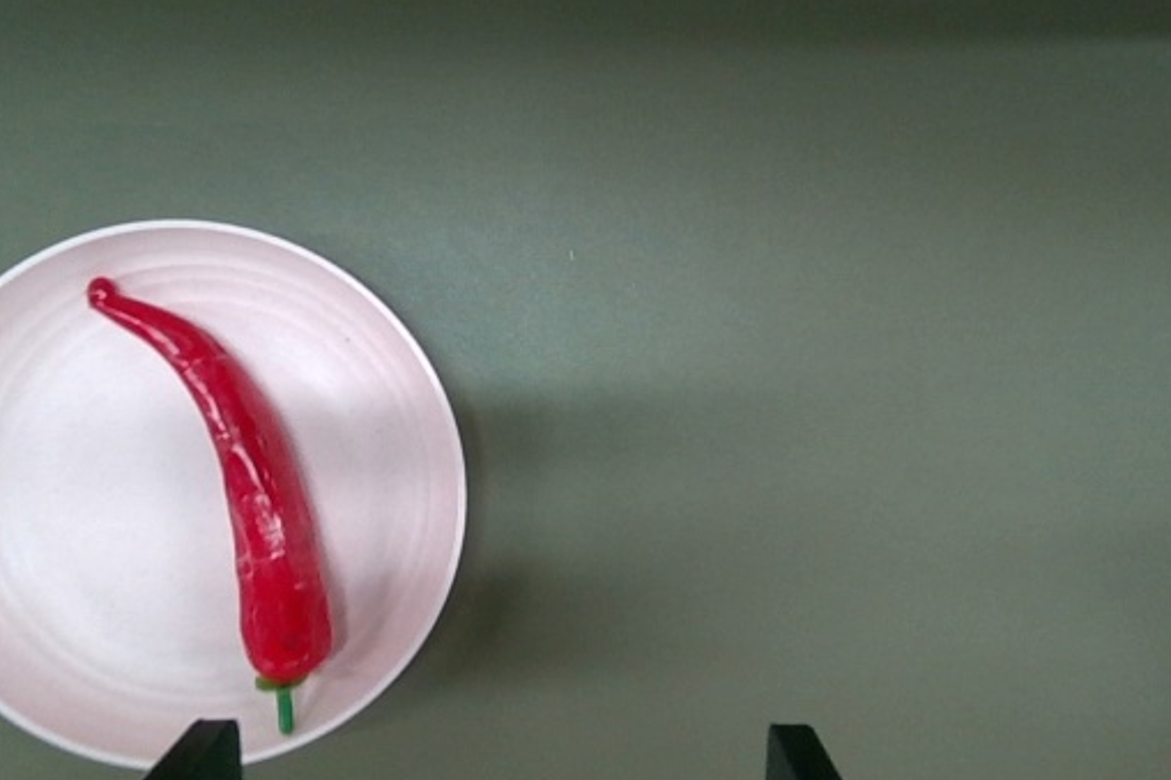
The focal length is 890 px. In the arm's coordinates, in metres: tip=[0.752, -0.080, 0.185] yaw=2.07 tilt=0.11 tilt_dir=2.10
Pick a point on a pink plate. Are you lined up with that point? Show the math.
Pink plate: pixel (28, 553)
Spot straight below the gripper: (485, 522)
Offset right in the image ≈ -0.169 m
Offset up in the image ≈ -0.003 m
Image right, in the arm's axes = (cos(yaw), sin(yaw)) = (cos(2.07), sin(2.07)) = (-0.479, 0.878)
Image up, in the arm's axes = (-sin(yaw), cos(yaw)) = (-0.878, -0.479)
Move = offset right * image right + offset up * image up = -0.169 * (-0.479, 0.878) + (-0.003) * (-0.878, -0.479) = (0.084, -0.147) m
New position = tip + move = (0.752, -0.080) + (0.084, -0.147) = (0.836, -0.227) m
Distance to move = sqrt(0.084^2 + (-0.147)^2) = 0.169 m
Lined up (within 0.02 m)? 0.169 >= 0.02, so no
